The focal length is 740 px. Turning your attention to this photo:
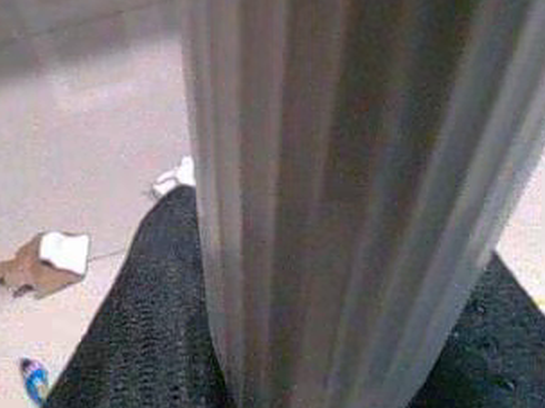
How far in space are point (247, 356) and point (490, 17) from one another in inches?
1.37

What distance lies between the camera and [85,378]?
63 millimetres

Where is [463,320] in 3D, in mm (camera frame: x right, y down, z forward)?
(17, 11, 69)

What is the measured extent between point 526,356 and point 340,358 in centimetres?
1.7

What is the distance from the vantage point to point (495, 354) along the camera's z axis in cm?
6.6

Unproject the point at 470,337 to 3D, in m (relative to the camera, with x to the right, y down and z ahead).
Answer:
(0.018, 0.012, 0.068)

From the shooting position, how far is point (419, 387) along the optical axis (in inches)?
2.76

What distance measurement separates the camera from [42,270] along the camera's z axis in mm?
889

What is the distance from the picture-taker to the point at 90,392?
6.2cm

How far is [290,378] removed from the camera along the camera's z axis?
0.064m

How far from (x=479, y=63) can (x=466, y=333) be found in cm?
2.7

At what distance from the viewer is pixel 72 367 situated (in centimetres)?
6.5

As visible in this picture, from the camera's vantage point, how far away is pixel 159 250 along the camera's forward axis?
0.241 ft

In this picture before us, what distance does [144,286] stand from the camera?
0.228 ft

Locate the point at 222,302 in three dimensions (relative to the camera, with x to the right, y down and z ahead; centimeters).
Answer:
(-0.4, 0.8, 6.4)
